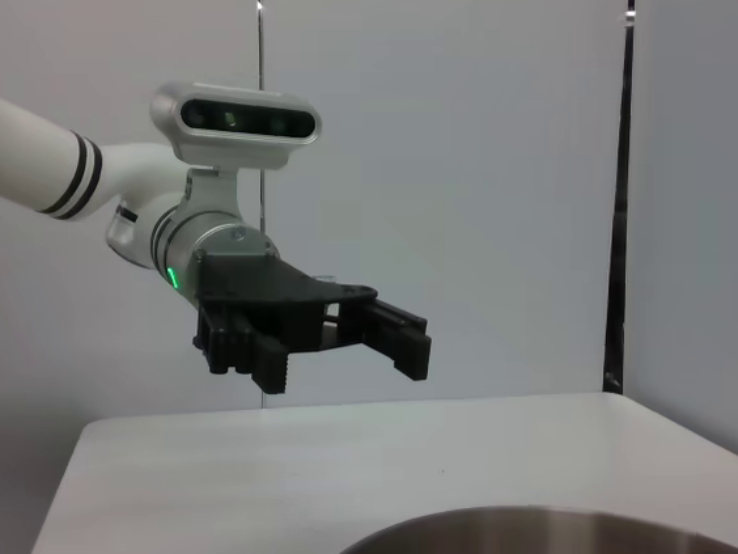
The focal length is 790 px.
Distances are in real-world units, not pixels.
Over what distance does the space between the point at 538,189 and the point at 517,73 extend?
0.130 meters

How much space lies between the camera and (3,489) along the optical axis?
0.820 metres

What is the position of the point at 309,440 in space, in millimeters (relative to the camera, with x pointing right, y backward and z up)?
(-57, -765, -157)

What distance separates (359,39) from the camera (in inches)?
32.51

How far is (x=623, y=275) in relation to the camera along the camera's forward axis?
94.4 centimetres

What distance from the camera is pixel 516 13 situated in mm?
860

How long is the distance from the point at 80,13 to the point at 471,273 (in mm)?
485

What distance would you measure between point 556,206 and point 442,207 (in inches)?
5.39

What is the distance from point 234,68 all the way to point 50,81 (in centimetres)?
17.6

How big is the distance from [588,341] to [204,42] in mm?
549

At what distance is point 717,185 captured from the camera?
0.773 metres

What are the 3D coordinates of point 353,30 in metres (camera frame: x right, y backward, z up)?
(-0.016, -0.823, 0.256)

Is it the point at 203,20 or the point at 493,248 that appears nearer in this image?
the point at 203,20

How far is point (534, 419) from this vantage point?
84.5 centimetres

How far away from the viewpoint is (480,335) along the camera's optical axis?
915mm

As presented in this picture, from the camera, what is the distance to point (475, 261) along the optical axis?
899 millimetres

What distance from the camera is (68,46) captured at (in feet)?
2.510

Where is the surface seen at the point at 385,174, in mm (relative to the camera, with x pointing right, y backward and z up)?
(18, -857, 111)

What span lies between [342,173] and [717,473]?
0.462 metres

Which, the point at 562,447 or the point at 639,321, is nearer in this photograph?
the point at 562,447

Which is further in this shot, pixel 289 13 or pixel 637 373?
pixel 637 373
